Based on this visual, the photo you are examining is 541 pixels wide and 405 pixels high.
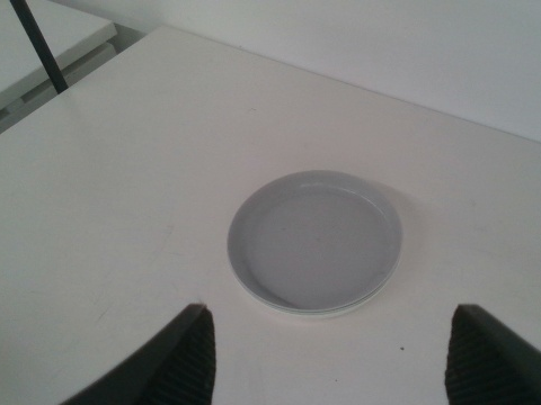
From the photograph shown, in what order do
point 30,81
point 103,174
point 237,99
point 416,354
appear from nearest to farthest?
point 416,354
point 103,174
point 237,99
point 30,81

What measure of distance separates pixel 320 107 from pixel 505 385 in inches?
25.50

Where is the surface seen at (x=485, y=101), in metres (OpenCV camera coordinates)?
(0.272, -0.128, 0.634)

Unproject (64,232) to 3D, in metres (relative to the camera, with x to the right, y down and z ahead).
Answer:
(-0.239, 0.035, 0.610)

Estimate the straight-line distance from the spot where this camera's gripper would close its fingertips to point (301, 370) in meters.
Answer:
0.360

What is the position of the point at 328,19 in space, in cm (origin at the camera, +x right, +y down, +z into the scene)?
(8.0, -25.0, 69.6)

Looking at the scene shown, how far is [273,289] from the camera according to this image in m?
0.516

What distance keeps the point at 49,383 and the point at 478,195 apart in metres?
0.481

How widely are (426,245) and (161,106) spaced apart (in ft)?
1.439

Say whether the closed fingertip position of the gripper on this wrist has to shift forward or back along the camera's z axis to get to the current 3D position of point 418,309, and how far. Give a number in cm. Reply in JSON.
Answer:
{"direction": "forward", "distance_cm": 36.4}

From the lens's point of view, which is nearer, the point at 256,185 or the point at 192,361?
the point at 192,361

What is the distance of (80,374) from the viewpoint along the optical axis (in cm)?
48.3

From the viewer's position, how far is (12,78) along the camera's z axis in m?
0.833

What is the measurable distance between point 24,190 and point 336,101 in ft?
1.405

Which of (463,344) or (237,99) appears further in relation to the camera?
(237,99)

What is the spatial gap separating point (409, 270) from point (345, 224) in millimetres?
88

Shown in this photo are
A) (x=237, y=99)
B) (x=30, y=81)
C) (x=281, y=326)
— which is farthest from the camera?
(x=30, y=81)

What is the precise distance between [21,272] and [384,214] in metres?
0.404

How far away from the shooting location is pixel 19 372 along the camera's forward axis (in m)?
0.492

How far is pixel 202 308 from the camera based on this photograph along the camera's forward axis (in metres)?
0.113

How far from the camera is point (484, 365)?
3.72 inches

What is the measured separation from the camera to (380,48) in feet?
2.220

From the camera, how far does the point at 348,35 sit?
694mm

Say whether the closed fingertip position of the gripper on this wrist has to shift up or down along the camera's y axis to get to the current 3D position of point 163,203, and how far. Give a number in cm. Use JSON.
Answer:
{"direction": "up", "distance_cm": 3.2}

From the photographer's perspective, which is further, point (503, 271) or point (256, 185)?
point (256, 185)

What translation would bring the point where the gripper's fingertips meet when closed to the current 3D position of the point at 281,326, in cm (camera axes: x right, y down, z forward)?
(-0.3, 8.7, 37.2)

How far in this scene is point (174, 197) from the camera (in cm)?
62.7
